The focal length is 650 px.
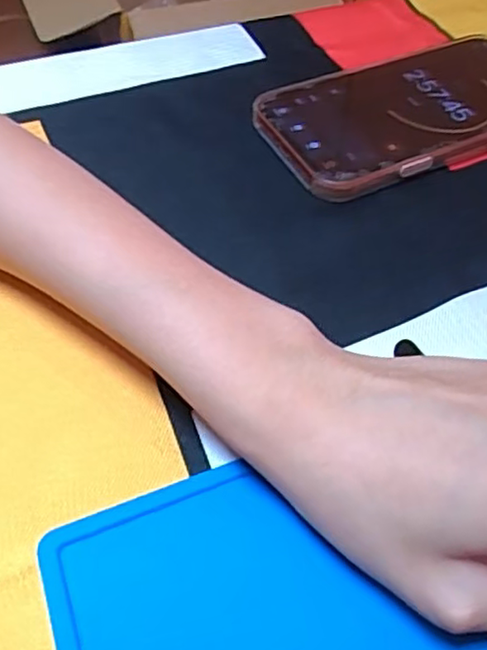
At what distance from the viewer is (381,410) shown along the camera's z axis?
7.24 inches

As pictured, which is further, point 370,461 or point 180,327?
point 180,327

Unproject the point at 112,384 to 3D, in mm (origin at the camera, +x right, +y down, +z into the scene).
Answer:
(-47, 21, 240)

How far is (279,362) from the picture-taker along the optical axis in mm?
195

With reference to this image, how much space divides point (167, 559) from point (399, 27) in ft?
1.143

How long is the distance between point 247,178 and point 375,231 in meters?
0.071

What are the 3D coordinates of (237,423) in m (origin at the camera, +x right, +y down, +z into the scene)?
(-0.002, 0.028, 0.193)

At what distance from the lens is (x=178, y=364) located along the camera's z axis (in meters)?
0.200

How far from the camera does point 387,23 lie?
1.317ft

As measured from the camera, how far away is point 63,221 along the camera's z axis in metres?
0.221

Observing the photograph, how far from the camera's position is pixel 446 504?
0.162 meters

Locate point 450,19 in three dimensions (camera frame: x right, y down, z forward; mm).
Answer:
(137, -202, 410)

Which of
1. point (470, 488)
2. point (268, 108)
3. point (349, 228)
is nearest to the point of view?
point (470, 488)

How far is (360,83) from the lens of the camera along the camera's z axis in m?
0.346

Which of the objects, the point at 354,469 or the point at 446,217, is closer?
the point at 354,469

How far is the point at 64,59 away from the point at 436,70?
213 millimetres

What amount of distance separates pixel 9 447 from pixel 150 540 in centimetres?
5.8

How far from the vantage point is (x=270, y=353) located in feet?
0.648

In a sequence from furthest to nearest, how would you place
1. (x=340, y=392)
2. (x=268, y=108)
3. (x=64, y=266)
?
(x=268, y=108)
(x=64, y=266)
(x=340, y=392)

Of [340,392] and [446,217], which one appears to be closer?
[340,392]

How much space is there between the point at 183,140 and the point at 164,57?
7.9 cm

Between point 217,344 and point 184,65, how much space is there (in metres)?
0.230

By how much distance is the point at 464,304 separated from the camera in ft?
0.890
